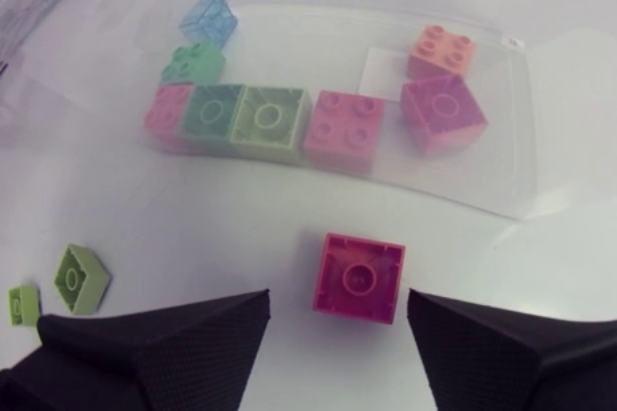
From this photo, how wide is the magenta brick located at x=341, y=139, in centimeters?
Close to 3.1 cm.

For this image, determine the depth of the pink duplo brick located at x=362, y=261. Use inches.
The pink duplo brick located at x=362, y=261 sits about 4.7 in away.

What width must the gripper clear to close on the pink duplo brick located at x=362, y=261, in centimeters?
Just about 3.1 cm.

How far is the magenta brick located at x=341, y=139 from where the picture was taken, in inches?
It's roughly 5.2 in from the lens.

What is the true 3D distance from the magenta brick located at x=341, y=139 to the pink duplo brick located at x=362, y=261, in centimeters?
My estimate is 5.4 cm.

